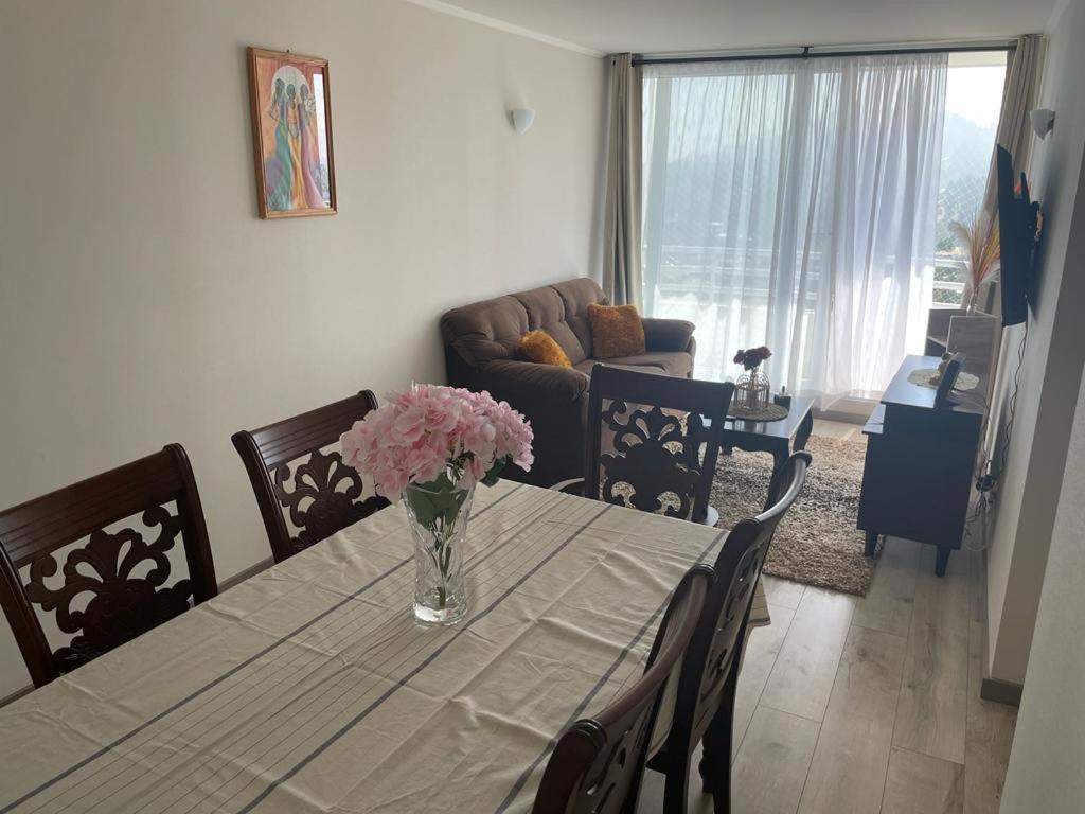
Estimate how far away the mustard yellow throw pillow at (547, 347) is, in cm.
450.4
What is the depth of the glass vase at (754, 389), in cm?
428.9
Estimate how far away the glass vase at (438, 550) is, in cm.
153.1
